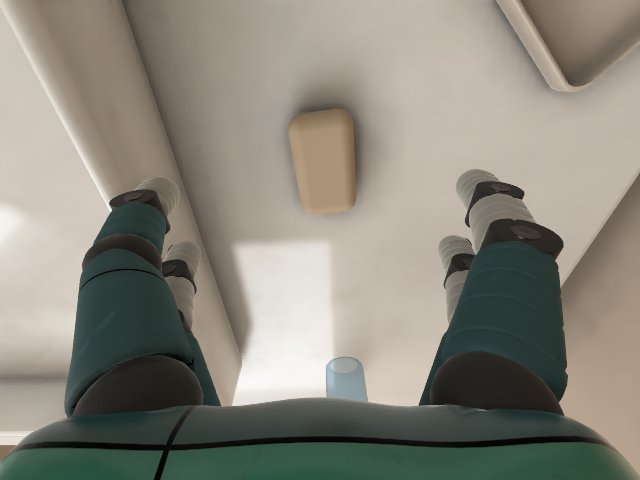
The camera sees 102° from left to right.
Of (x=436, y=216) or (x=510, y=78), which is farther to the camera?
(x=436, y=216)

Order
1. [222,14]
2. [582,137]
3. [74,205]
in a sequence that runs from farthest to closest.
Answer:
1. [74,205]
2. [582,137]
3. [222,14]

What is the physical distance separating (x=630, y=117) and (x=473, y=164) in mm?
107

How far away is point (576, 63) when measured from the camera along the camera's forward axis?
6.56 inches

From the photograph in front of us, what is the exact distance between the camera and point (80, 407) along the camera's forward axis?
3.9 cm

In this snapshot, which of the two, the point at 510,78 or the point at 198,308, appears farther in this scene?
the point at 198,308

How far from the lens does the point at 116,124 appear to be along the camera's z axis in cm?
14.5

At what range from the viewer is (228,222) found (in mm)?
235

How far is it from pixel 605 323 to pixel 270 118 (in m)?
0.414

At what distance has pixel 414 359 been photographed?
0.359 meters

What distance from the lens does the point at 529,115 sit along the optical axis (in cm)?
18.6

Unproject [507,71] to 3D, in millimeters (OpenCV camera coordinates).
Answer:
(123, -110, 171)

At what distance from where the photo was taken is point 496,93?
17.9cm

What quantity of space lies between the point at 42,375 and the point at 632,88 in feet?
2.328

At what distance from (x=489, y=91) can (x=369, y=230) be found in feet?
0.432

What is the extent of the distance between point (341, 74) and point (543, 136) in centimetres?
15.7

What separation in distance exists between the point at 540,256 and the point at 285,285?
0.237 metres

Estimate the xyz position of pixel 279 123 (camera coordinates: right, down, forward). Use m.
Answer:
(-0.029, -0.084, 0.189)

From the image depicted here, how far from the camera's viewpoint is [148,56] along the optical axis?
6.54 inches

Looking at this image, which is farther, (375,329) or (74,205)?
(375,329)

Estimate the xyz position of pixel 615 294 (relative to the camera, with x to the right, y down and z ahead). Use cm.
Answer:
(32.1, 5.9, 28.4)

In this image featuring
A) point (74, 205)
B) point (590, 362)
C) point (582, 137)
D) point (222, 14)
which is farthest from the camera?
point (590, 362)

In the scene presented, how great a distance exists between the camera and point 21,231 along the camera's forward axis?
0.239 m
